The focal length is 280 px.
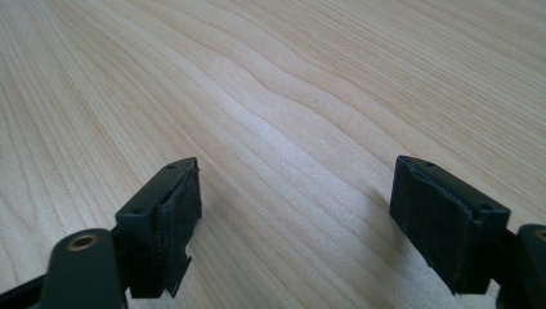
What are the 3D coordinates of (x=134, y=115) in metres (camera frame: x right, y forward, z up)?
(-0.062, 0.126, 0.018)

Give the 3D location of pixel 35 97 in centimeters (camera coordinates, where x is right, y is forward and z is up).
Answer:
(-11.2, 13.1, 2.7)

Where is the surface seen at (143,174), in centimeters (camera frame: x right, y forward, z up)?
(-5.2, 11.2, -0.8)

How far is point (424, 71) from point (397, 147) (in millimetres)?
52

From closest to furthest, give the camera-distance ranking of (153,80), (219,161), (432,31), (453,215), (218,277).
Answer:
(453,215), (218,277), (219,161), (153,80), (432,31)

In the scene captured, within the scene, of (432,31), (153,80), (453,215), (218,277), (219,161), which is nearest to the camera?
(453,215)

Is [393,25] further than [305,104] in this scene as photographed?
Yes

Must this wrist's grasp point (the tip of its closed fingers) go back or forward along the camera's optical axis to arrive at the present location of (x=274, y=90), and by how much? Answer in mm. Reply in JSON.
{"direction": "forward", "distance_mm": 22}

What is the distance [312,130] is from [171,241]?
0.077 metres

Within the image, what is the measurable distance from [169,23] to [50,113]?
0.077 metres

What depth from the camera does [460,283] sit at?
0.212 ft

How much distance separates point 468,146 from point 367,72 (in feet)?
0.185

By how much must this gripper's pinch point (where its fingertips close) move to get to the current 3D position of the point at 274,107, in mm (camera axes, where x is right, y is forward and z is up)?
(-8, 17, 28)

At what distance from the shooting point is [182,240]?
73mm

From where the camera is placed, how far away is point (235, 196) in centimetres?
10.8

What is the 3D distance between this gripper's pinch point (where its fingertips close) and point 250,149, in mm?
21

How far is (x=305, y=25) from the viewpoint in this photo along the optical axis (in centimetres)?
16.0

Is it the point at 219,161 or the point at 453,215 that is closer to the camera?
the point at 453,215

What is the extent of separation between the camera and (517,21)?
16.3 cm

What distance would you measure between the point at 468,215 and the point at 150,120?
0.395ft

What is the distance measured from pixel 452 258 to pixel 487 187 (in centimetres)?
6.3

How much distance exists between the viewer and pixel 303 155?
0.385 feet

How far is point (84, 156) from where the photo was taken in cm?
11.6

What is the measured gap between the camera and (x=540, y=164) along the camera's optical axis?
11.6cm

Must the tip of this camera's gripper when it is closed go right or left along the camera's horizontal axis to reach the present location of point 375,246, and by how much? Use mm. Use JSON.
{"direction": "right", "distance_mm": 28}

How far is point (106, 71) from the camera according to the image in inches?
5.51

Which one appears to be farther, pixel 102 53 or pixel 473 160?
pixel 102 53
